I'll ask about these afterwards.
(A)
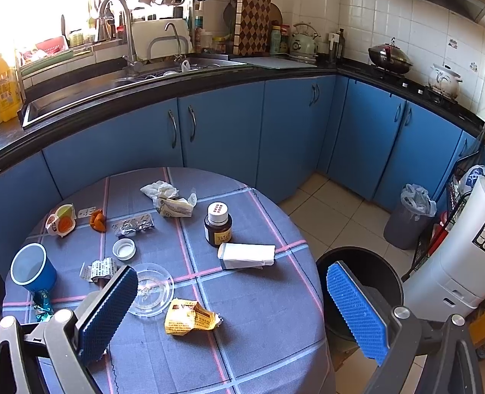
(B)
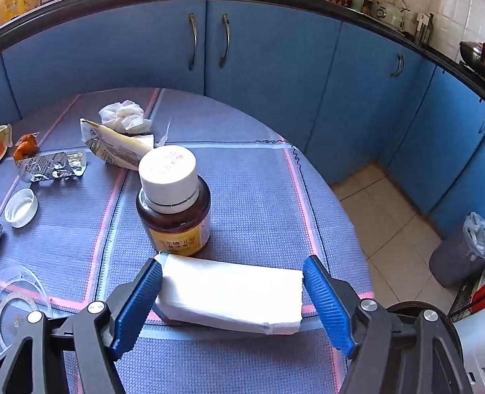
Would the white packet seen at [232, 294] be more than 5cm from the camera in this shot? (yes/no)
yes

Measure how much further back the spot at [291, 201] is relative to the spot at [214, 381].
9.1cm

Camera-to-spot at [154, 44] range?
31.8cm

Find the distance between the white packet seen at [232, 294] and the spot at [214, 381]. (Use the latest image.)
5.8cm

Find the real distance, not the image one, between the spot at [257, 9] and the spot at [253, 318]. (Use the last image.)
49.4cm

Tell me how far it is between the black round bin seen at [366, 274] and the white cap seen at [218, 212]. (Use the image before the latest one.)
40.3cm

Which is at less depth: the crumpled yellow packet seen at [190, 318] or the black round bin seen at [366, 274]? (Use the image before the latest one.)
the crumpled yellow packet

